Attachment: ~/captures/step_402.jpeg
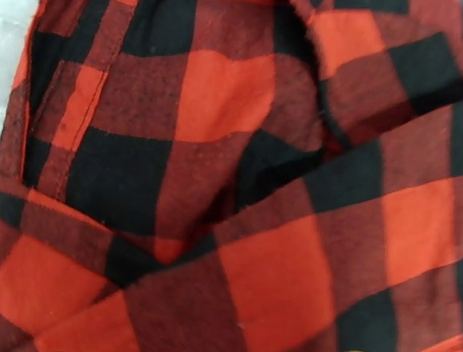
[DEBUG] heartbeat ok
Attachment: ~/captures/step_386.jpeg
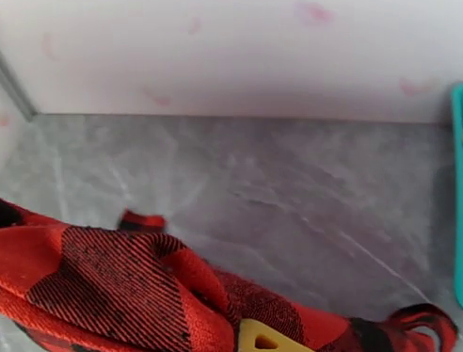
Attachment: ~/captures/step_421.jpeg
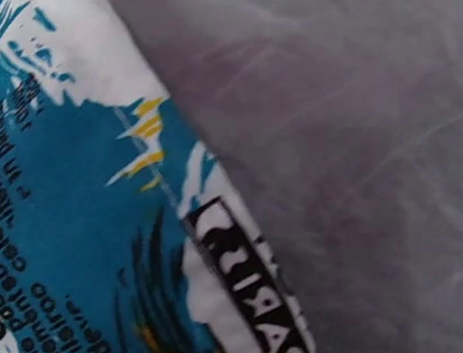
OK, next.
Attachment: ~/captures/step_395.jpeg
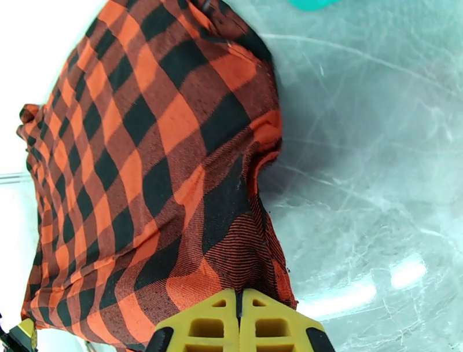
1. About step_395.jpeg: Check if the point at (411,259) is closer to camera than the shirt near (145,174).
Yes
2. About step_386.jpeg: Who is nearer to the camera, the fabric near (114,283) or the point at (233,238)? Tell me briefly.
Should be the fabric near (114,283).
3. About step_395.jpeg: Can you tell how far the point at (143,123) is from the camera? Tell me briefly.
It's roughly 8.4 inches from the lens.
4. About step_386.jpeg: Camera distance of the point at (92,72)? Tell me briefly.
The point at (92,72) sits about 29.7 inches away.
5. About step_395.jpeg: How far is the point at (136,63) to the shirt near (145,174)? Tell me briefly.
I'd say 4.6 inches.
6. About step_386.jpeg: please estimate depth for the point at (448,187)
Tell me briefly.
Close to 20.9 inches.
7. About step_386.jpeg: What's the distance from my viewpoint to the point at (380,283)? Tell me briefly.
Maybe 18.9 inches.
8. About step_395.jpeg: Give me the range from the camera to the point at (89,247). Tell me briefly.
Roughly 11.1 inches from the viewpoint.
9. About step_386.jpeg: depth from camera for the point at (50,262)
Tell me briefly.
It's 3.0 inches away.
